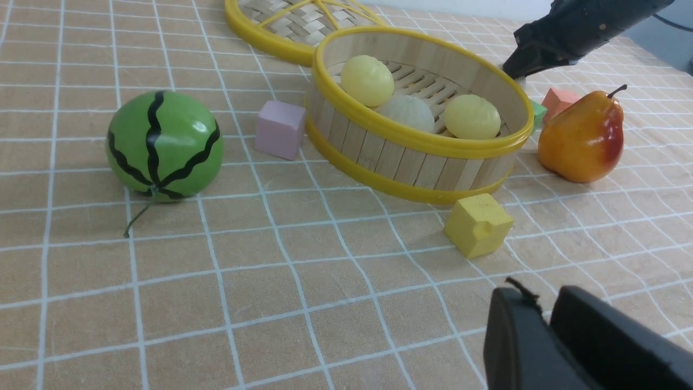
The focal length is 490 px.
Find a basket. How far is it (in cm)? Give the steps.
Location: (431, 168)
Edge pixels: (311, 82), (518, 151)
Apparent size = √((518 - 311)² + (151 - 82)²) = 218 px
Real size ≈ 19.4 cm
Depth = focal length × real size / apparent size = 490 × 19.4 / 218 = 43.6 cm
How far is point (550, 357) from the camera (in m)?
0.09
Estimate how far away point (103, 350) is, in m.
0.27
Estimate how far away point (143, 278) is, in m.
0.31
